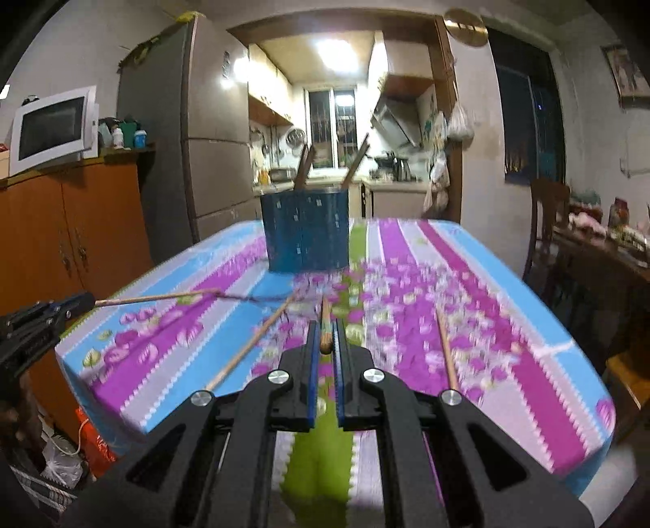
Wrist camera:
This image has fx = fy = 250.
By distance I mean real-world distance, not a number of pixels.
1. How far do you reckon the spot at pixel 344,160 is from the spot at pixel 479,216? A rough figure will do. Don't use digits.
two hundred fifty-three centimetres
2. Estimate the extra distance from the camera to the spot at pixel 344,160 compared with the spot at pixel 274,359. A rough figure will do. Don't use digits.
three hundred twenty-four centimetres
3. What's the z-distance of the spot at pixel 362,477 from the camera? A rough figure will do. Don't use digits.
twelve centimetres
4. camera to the spot at pixel 420,340 distance pls
A rough figure will do. Don't use digits.
twenty-five centimetres
